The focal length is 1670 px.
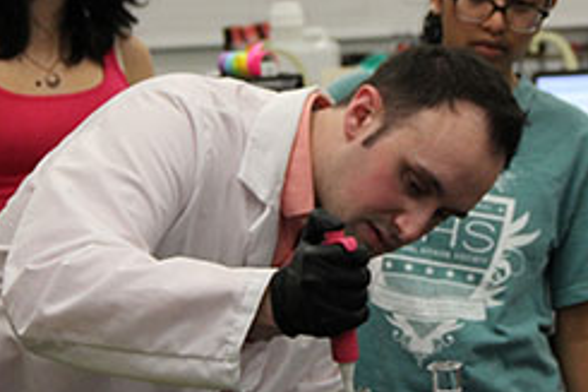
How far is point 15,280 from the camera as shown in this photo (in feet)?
5.33

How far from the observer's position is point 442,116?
1.65 m

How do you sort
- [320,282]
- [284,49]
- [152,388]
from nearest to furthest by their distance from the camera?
[320,282]
[152,388]
[284,49]

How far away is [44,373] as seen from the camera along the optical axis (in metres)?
1.82

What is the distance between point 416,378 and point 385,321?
0.08 m

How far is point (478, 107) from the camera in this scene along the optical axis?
65.4 inches

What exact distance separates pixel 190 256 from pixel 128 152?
0.56ft

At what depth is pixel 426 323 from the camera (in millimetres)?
2014

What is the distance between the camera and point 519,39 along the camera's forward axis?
2156 millimetres

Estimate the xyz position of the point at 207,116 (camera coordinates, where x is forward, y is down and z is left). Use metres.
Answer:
(1.82, -0.09, 0.09)

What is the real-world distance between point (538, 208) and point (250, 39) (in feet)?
9.22

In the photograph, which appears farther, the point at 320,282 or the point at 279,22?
the point at 279,22

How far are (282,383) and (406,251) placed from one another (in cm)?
29

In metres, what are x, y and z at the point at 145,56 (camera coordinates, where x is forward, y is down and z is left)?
(2.68, -0.22, 0.24)

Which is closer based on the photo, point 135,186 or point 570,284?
point 135,186

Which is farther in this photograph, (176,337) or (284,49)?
(284,49)

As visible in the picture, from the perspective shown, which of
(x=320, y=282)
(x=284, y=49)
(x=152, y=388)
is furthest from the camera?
(x=284, y=49)

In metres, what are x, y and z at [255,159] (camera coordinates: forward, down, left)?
(1.80, -0.04, 0.04)

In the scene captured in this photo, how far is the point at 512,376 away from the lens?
1997 millimetres

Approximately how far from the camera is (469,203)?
1675 millimetres

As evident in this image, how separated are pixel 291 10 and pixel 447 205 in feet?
10.7

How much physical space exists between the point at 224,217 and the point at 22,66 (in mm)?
769

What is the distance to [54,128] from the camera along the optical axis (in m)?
2.44
